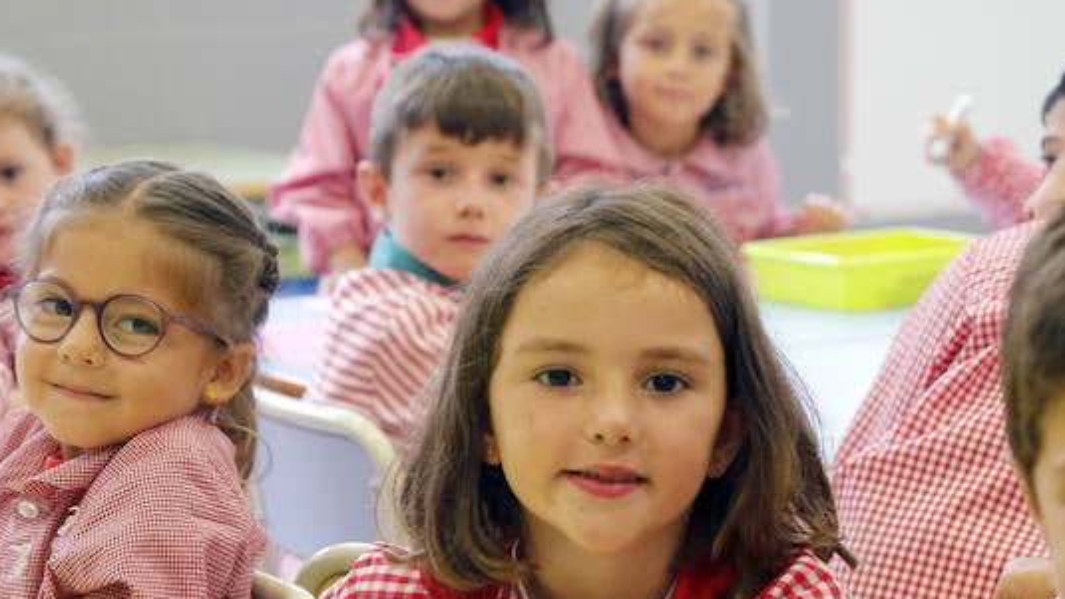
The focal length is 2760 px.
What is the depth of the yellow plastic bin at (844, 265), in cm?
419.5
